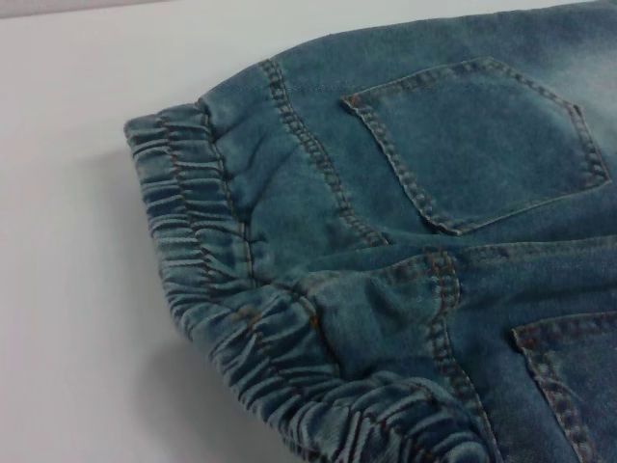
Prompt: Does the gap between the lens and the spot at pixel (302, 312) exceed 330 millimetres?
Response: No.

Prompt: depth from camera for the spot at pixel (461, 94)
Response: 349 millimetres.

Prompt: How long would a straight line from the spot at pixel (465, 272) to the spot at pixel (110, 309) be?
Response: 161 millimetres.

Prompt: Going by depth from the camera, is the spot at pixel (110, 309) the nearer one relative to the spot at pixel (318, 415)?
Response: No.

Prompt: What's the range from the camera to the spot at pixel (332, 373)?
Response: 237 millimetres.

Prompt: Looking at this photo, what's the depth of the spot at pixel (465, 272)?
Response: 270 millimetres.

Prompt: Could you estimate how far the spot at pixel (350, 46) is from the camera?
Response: 349 millimetres.

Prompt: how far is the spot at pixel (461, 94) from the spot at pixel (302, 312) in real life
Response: 181 millimetres.

